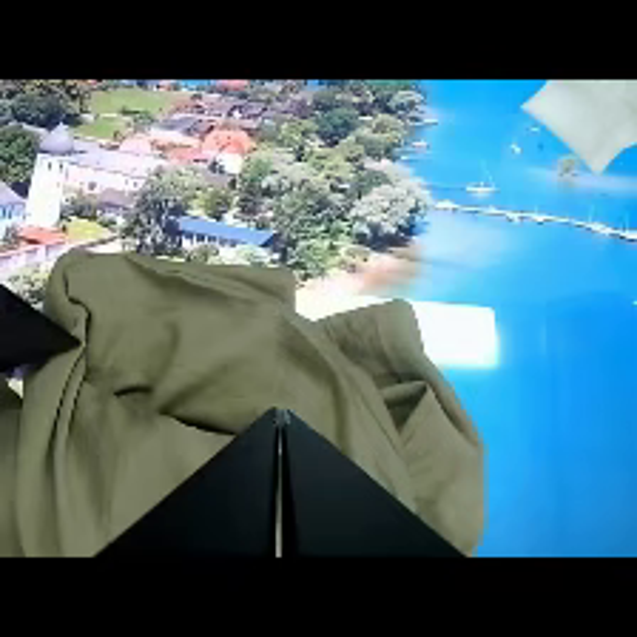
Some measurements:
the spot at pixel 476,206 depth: 53 cm
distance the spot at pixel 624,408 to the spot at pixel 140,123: 44 cm
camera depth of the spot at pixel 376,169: 54 cm
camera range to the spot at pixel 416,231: 52 cm
